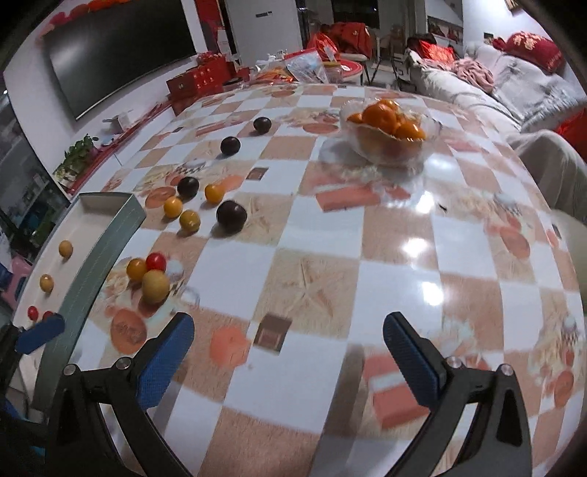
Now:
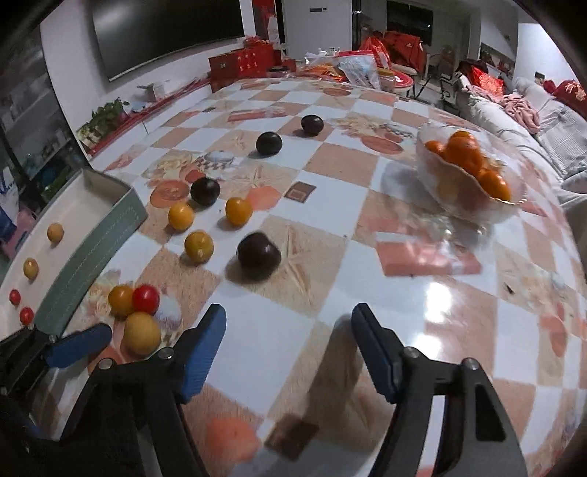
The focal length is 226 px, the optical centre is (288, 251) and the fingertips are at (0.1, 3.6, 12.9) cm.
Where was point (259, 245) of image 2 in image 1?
[231, 207]
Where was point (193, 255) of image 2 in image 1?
[186, 227]
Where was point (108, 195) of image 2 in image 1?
[108, 210]
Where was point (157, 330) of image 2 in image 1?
[167, 282]
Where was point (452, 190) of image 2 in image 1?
[373, 145]
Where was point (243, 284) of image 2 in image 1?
[224, 237]
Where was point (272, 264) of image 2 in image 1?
[241, 219]
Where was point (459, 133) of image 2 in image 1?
[378, 102]
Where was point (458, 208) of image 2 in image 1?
[383, 158]
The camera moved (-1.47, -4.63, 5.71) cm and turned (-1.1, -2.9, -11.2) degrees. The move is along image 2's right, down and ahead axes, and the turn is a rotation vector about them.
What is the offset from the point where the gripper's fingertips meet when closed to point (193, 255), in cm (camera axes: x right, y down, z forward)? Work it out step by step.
Same point in image 1: (186, 227)
Lens distortion: too large to triangulate
Depth ≈ 14.2 cm
Right of the camera ≈ -6.4 cm
Down from the camera ≈ 0.3 cm
From the fingertips = (right, down, depth) − fingertips = (-6.4, 0.3, 14.2) − (0.1, 3.6, 12.9) = (-6.5, -3.3, 1.3) cm
If I closed now, would that point be between the fingertips? no
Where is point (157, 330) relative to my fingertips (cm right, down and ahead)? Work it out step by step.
Same point in image 1: (167, 282)
Lens distortion: too large to triangulate
Depth ≈ 11.2 cm
Right of the camera ≈ -7.7 cm
Down from the camera ≈ 4.7 cm
From the fingertips = (right, down, depth) − fingertips = (-7.7, 4.7, 11.2) − (0.1, 3.6, 12.9) = (-7.8, 1.1, -1.7) cm
If I closed now, would that point be between the fingertips? no
